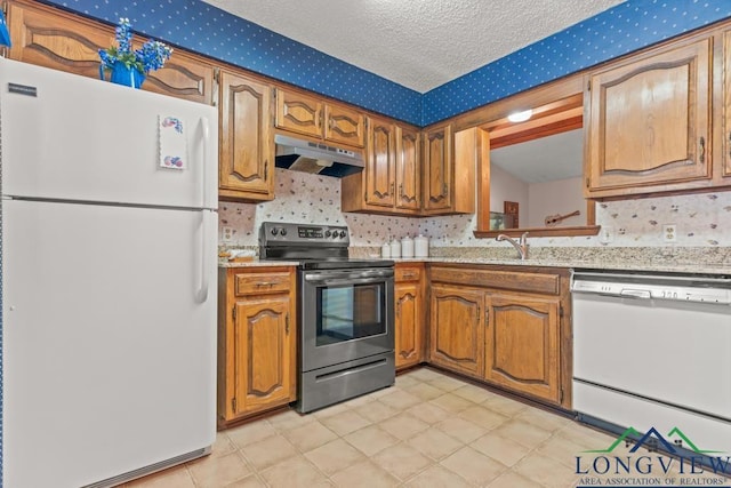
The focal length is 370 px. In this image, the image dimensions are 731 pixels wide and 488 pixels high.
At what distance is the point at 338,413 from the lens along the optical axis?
7.47ft

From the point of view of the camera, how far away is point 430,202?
134 inches

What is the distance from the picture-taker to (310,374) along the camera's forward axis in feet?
7.47

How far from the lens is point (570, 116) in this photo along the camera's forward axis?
294 cm

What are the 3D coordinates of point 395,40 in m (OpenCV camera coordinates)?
(0.22, -1.45, 2.62)

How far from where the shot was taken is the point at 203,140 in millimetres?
1718

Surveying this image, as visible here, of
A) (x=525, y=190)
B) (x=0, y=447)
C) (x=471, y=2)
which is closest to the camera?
(x=0, y=447)

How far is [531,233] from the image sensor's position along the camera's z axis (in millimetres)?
2924

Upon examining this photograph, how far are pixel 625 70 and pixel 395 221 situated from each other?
2.08m

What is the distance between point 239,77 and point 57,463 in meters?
2.18

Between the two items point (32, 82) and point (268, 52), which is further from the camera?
point (268, 52)

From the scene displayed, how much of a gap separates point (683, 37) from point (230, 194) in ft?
9.01

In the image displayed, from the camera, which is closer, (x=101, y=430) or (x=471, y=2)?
(x=101, y=430)

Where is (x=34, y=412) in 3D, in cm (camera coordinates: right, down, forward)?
(-124, 63, 137)

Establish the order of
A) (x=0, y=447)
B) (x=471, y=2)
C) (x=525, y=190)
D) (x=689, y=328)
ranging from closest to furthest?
(x=0, y=447) < (x=689, y=328) < (x=471, y=2) < (x=525, y=190)

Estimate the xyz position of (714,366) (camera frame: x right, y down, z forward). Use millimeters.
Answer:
(1583, 555, 1666)

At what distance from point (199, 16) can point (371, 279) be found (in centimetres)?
198

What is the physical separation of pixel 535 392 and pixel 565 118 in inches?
84.0

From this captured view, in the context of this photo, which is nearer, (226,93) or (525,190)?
(226,93)

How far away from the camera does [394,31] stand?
2512 millimetres

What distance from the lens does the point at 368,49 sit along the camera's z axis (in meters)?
2.75

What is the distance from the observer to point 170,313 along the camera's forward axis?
65.5 inches

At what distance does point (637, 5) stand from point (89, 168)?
3.00m
